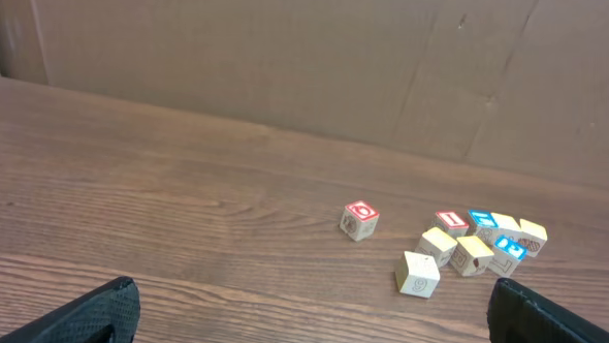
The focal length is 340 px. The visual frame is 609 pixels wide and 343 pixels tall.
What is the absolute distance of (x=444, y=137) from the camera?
61.1 cm

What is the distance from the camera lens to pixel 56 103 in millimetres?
550

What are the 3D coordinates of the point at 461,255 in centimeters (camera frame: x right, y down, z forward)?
(17.1, 9.1, 35.8)

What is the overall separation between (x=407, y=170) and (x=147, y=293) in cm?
42.6

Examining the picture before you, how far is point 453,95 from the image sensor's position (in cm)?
57.2

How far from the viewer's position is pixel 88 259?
29.3 cm

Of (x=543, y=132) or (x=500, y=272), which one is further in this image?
(x=543, y=132)

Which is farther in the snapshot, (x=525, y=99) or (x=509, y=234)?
(x=525, y=99)

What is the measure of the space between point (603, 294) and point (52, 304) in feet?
1.80

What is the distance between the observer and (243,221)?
0.38 metres

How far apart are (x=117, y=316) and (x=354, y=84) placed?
0.54m

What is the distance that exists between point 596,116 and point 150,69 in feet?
2.57

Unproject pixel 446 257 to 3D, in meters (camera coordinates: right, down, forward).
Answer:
(0.154, 0.093, 0.358)

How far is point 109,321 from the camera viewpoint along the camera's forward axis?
7.6 centimetres

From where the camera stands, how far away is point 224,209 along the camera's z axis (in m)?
0.39

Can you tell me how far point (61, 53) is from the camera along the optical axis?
22.73 inches

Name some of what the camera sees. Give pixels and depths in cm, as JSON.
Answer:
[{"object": "whitish block", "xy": [419, 274], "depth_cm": 30.9}]
